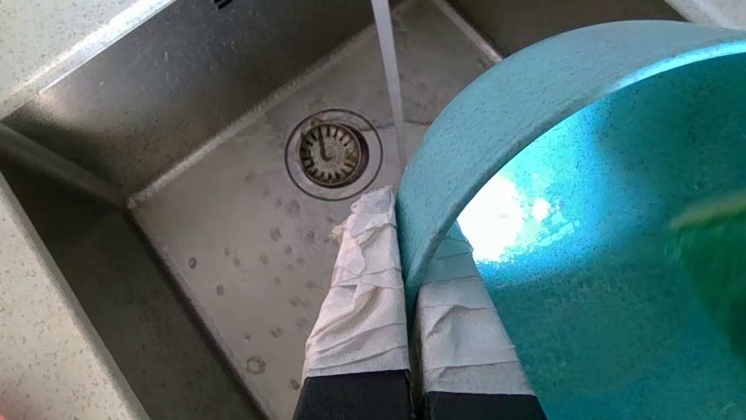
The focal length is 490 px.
Can I get the width of the drain strainer at (334, 149)? Answer: 11 cm
What is the true 3D distance from the teal bowl at (642, 115) to the drain strainer at (334, 149)? Answer: 45 cm
What is the depth value of the teal bowl at (642, 115)? Answer: 14 cm
